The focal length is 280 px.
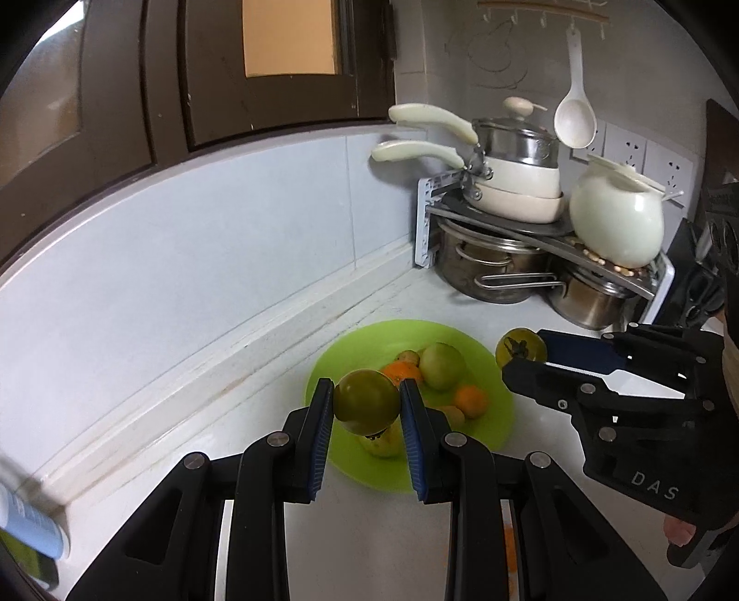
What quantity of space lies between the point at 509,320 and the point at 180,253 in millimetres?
427

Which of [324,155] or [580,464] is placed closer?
[580,464]

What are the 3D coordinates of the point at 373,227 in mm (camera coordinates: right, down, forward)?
(9, -129, 411)

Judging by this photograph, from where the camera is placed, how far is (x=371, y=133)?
0.32 m

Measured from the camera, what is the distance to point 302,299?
14.24 inches

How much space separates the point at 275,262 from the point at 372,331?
14.5 centimetres

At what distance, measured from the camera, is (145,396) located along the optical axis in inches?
9.15

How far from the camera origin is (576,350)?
0.12 metres

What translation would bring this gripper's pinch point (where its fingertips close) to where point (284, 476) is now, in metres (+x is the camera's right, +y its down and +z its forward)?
(-0.023, 0.010, -0.064)

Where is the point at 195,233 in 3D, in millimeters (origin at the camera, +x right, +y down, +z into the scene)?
(-162, -76, 225)

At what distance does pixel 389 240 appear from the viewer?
0.45 meters

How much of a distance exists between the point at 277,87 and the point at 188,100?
116 millimetres

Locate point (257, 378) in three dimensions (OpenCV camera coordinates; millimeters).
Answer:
(-135, 80, 323)

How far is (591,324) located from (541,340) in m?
0.34

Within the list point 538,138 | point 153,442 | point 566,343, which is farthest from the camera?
point 538,138

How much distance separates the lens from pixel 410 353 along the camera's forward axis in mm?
307

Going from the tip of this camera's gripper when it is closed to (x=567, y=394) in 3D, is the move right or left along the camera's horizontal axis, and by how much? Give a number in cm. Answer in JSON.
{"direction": "right", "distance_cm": 8.2}

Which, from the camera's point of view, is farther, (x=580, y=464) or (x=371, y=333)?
(x=371, y=333)

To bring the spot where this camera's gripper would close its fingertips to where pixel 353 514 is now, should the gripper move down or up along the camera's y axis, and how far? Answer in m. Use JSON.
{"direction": "down", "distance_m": 0.138}

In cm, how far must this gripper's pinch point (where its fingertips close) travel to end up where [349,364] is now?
19.5

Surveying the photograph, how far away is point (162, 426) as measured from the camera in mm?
247

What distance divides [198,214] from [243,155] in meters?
0.07

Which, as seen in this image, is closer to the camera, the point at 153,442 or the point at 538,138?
the point at 153,442

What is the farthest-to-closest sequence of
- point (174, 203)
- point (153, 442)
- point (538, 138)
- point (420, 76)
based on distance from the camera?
1. point (420, 76)
2. point (538, 138)
3. point (153, 442)
4. point (174, 203)

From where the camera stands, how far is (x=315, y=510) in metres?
0.20

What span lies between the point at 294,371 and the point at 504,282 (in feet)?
0.97

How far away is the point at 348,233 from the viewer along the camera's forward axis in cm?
37.9
